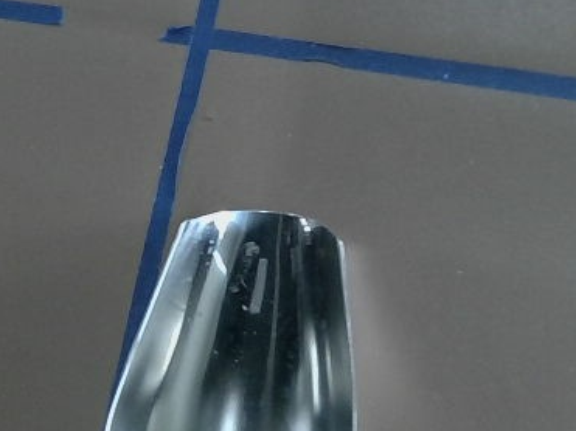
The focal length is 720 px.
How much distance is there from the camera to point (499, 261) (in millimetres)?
308

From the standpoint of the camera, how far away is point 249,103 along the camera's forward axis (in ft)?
1.098

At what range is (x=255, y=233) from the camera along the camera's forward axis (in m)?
0.306

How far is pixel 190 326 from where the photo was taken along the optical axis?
303mm

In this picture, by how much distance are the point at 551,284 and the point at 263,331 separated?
0.403 feet

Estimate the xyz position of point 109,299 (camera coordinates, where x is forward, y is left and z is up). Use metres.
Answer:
(0.332, 0.083, -0.040)

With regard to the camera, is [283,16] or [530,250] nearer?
[530,250]

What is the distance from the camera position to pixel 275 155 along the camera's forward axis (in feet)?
1.080

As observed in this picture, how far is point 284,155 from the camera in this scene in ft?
1.077

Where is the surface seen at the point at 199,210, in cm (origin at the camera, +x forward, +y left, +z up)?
(33.1, 4.1, 0.2)

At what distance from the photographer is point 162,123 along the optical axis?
34.0 cm

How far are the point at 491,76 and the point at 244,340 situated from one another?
0.514ft

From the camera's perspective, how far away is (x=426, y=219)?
0.315 meters

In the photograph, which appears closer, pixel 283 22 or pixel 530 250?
pixel 530 250

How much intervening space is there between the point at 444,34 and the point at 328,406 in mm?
171

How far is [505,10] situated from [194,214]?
165 millimetres

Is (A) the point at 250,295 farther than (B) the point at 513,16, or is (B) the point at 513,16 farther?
(B) the point at 513,16

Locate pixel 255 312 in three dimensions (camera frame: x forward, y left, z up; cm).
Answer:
(29.9, 1.4, -4.1)

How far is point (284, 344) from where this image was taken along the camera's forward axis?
29.7 cm

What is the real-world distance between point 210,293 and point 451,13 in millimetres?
163

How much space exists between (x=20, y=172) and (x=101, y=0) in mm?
93
